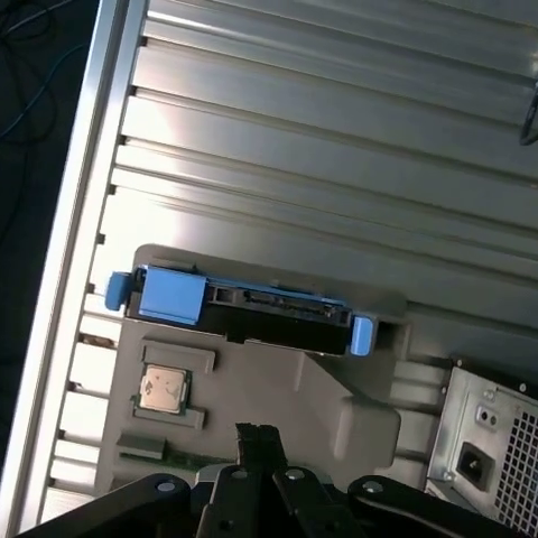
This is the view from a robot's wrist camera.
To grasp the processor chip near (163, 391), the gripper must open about 3.6 cm.
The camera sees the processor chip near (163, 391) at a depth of 33.5 cm.
